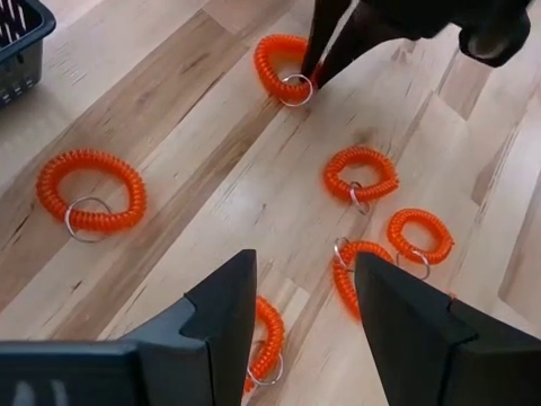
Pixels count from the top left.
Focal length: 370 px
1. Is it false that the black basket at (0, 58) sits left of the photo's centre?
[1] yes
[2] no
[2]
2. If you covered the left half of this photo with your hand, would most of the orange-red spring keychain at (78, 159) still be visible?
[1] yes
[2] no
[2]
3. If the gripper's shell got scuffed by the orange-red spring keychain, which side, right or left in the camera's view, would the scuff most likely be on?
[1] left
[2] right
[1]
